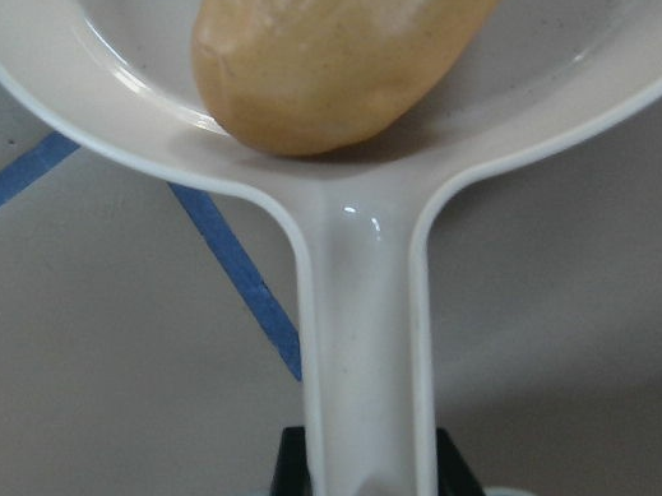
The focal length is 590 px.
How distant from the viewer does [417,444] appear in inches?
5.43

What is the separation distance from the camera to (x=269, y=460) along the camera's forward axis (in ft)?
0.70

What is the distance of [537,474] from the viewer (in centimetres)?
20.0

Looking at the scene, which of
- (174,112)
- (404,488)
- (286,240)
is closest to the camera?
(404,488)

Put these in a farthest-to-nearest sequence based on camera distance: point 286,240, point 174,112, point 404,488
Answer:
1. point 286,240
2. point 174,112
3. point 404,488

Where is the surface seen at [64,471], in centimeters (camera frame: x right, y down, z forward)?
(-10.2, 8.5, 22.4)

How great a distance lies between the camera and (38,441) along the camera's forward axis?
0.22 metres

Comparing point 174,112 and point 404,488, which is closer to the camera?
point 404,488

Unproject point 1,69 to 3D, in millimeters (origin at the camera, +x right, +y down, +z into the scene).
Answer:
(-84, -46, 149)

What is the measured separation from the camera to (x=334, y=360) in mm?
142

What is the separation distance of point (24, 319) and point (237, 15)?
14.1cm

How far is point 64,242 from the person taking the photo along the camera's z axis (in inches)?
8.25

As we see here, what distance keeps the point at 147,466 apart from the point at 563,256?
0.17 metres

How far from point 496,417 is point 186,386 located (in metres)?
0.11

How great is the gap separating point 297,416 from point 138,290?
0.236ft

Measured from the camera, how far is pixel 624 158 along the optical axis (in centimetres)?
18.1

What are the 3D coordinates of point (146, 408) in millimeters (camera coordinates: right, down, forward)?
(-68, 59, 215)

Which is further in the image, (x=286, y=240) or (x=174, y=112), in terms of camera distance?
(x=286, y=240)

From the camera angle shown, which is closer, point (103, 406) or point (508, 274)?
point (508, 274)

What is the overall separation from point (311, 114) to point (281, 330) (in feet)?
0.28

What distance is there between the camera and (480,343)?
0.20 meters

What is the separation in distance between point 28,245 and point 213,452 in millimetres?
100

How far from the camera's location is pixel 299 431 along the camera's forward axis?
0.509 feet
